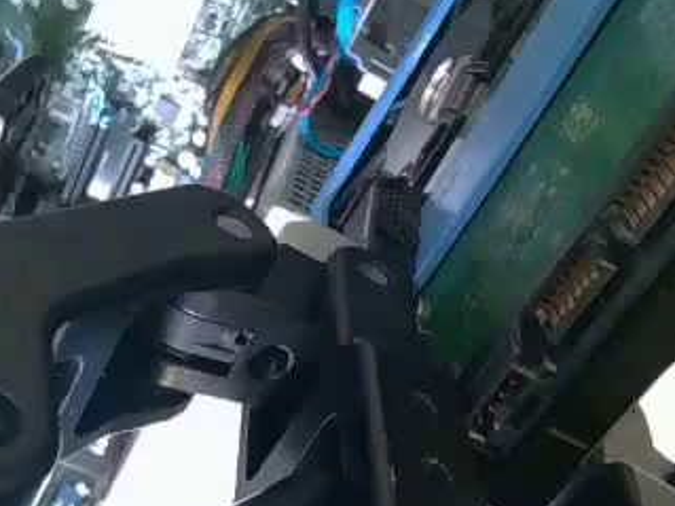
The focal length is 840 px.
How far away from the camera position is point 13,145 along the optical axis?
42.8cm

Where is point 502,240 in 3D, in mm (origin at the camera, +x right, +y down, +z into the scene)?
(24, -2, 119)

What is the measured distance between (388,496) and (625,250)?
4.6 centimetres

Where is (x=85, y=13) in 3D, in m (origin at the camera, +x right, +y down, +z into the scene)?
(-0.122, -0.116, 0.426)

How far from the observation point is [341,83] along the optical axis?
1.159 feet

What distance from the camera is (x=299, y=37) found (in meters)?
0.35

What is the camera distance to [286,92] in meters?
0.41

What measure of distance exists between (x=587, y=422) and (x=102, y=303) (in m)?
0.06

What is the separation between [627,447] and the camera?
0.11 m

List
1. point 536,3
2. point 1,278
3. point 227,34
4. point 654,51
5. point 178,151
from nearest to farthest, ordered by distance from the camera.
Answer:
1. point 1,278
2. point 654,51
3. point 536,3
4. point 227,34
5. point 178,151

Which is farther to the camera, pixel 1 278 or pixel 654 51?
pixel 654 51

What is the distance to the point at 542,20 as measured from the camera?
0.446 feet

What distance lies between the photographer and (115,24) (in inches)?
16.65

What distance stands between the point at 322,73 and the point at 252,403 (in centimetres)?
25.7

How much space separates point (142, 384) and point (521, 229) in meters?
0.06

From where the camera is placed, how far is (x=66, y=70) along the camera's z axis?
0.44 metres

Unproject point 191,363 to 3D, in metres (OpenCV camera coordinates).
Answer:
(-0.019, 0.014, 0.110)

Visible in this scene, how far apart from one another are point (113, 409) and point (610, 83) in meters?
0.08

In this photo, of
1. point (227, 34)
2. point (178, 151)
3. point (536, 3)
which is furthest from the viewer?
point (178, 151)

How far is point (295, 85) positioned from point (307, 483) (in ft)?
1.12

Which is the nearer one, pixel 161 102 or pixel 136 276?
pixel 136 276

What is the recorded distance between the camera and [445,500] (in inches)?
3.00
